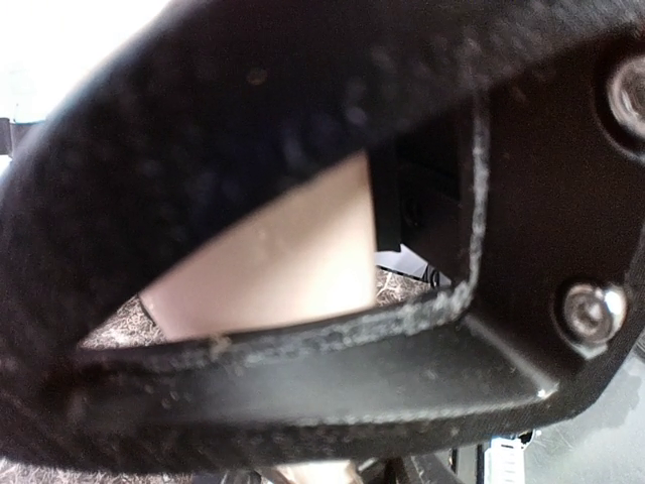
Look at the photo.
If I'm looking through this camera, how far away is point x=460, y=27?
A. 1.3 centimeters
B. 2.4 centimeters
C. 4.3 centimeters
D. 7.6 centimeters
B
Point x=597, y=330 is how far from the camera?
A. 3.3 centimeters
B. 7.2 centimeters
A
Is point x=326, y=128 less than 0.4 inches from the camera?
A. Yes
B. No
B
